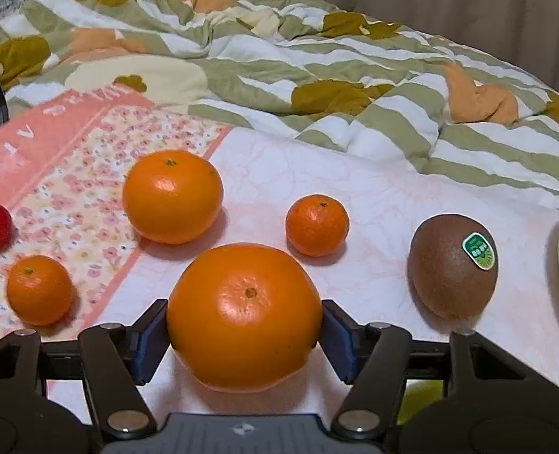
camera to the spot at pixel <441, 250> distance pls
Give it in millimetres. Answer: 193 millimetres
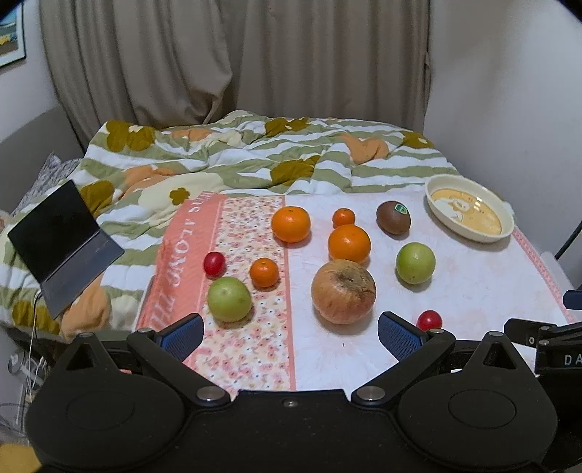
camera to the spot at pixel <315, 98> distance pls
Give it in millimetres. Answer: 1364 millimetres
